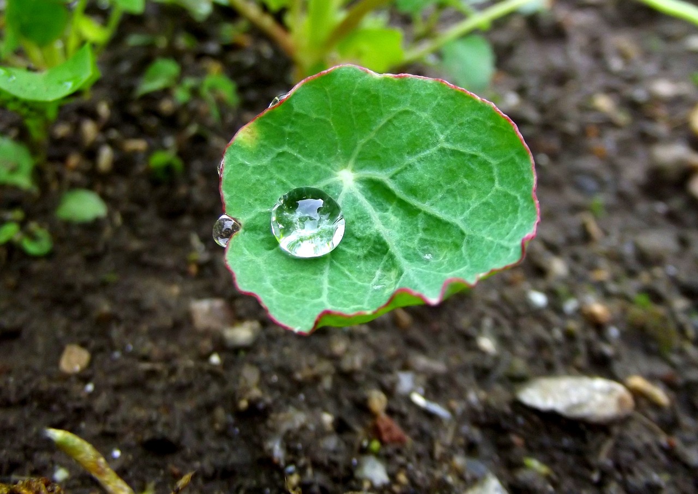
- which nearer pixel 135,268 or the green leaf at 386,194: The green leaf at 386,194.
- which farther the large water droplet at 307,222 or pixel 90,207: Pixel 90,207.
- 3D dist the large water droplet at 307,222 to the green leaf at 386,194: 0.4 inches.
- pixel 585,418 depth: 4.6 inches.
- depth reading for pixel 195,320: 4.7 inches.
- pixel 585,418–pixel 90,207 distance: 3.2 inches.
